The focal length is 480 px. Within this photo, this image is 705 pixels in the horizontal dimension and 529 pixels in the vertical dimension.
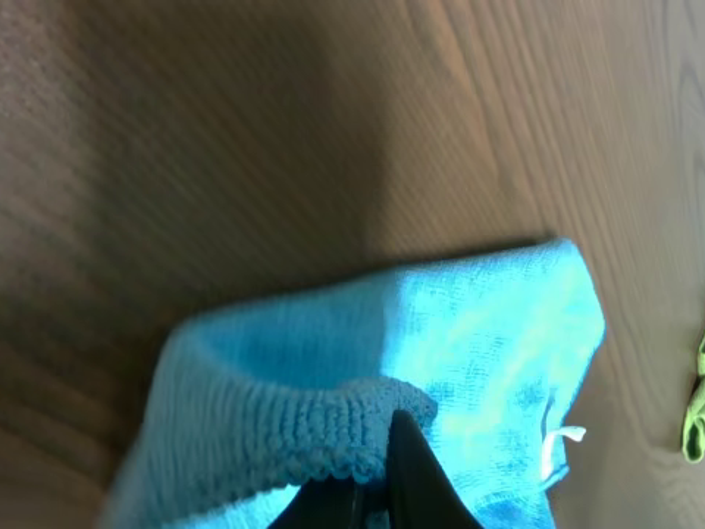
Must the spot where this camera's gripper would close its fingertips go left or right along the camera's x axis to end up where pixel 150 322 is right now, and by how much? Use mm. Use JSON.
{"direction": "left", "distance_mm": 58}

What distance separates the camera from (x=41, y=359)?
11.6 cm

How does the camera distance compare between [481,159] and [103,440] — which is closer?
[103,440]

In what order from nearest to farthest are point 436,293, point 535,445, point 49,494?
point 49,494, point 436,293, point 535,445

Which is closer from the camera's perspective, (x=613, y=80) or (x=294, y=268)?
(x=294, y=268)

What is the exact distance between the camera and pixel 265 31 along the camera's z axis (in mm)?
140

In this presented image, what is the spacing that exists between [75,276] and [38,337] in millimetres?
16

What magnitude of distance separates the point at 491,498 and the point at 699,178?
403 millimetres

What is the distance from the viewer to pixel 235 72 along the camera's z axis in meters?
0.136

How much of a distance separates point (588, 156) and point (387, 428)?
0.267 meters

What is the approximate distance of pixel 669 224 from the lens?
41.4 cm

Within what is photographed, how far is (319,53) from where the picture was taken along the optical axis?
15.2cm

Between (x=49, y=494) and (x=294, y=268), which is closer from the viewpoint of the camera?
(x=49, y=494)

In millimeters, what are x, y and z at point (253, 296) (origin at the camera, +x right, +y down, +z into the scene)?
(-31, 10, 151)

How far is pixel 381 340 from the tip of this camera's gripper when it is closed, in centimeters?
8.8

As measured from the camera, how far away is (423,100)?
186mm

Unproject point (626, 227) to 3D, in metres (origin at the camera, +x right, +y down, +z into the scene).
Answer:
(0.205, -0.028, 0.346)

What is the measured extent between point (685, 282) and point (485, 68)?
1.339 ft

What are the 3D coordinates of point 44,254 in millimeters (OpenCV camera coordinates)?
(-71, -2, 114)

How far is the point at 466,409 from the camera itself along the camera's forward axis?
0.738ft

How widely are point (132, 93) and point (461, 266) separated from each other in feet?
0.465

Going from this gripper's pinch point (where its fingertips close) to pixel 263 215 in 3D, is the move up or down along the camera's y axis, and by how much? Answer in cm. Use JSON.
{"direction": "up", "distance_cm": 4.9}

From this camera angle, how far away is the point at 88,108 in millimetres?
114

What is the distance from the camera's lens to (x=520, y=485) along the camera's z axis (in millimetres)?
261

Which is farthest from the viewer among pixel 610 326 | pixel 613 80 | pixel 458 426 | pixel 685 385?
pixel 685 385

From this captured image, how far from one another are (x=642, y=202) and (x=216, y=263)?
1.145 ft

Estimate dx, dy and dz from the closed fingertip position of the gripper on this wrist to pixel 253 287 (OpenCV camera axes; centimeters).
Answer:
(-3.4, -2.7, 5.5)
